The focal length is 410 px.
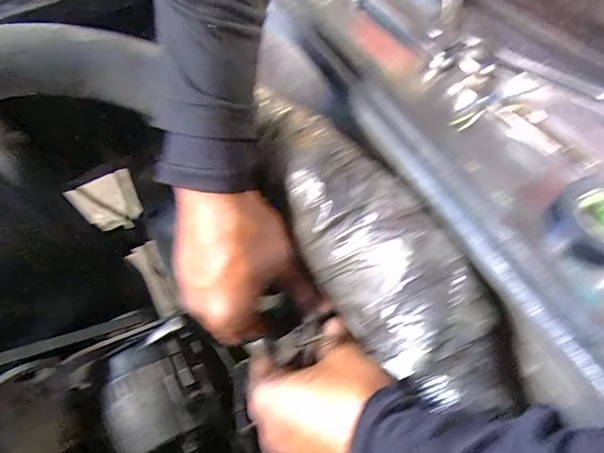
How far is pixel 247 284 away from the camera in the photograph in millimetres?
262

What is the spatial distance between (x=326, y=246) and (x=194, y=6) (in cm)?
16.0

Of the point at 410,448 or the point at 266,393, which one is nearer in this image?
the point at 410,448

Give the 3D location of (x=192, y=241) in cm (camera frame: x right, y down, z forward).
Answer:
(-7.2, 1.0, 26.8)

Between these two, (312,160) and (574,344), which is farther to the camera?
(312,160)

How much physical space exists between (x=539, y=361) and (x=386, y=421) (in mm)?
117

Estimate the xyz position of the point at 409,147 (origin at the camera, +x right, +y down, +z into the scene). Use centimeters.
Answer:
(7.5, -5.5, 28.8)

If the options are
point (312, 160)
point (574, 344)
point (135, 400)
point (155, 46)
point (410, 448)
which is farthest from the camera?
point (135, 400)

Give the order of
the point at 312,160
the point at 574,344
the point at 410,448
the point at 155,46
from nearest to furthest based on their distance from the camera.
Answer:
the point at 410,448 → the point at 574,344 → the point at 312,160 → the point at 155,46

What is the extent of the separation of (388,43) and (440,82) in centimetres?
5.6

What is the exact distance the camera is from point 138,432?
39.5cm

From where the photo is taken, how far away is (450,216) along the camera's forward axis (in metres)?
0.262

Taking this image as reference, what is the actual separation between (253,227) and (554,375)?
20.5cm

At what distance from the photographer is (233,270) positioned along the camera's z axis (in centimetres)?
25.8

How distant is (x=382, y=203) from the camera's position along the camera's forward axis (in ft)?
0.860

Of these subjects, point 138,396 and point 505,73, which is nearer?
point 505,73

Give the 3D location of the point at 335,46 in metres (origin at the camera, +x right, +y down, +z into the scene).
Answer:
(0.029, -0.154, 0.352)

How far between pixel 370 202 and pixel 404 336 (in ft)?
0.277

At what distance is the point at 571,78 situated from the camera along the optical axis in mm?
311

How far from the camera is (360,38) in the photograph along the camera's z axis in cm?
35.5

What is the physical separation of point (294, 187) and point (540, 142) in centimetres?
18.1

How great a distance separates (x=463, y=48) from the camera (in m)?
0.333

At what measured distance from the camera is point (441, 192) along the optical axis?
0.270m
